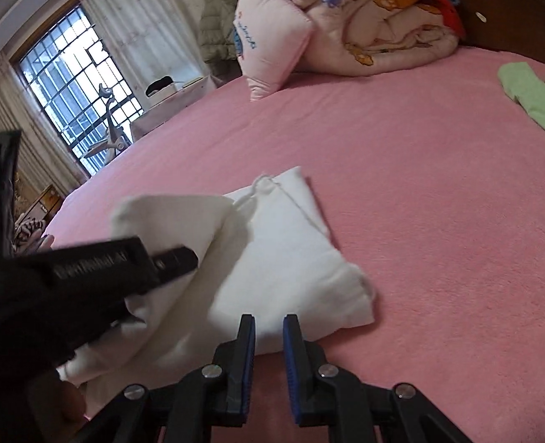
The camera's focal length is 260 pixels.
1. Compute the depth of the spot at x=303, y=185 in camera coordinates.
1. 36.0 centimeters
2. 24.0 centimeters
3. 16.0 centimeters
2
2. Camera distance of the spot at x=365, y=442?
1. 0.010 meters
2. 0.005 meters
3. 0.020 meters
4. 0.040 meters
4
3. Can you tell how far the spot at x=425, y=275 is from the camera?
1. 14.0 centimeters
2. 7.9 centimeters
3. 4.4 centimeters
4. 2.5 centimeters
1
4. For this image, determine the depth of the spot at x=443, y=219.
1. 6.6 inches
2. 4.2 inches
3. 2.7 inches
1
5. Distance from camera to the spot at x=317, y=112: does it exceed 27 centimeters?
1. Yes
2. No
1
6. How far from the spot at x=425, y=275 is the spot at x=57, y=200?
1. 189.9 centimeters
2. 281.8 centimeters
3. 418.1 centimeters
2
